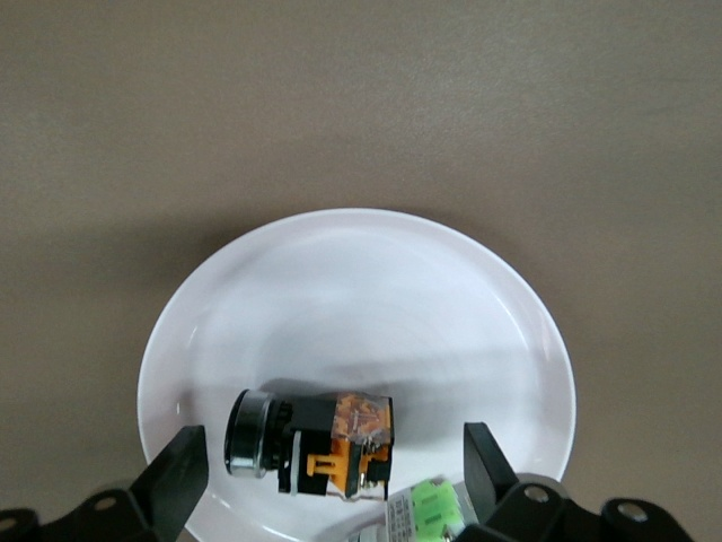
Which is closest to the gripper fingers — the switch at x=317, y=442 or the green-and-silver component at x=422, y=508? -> The switch
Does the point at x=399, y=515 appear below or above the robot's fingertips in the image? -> Below
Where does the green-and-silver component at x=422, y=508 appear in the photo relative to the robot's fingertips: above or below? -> Below
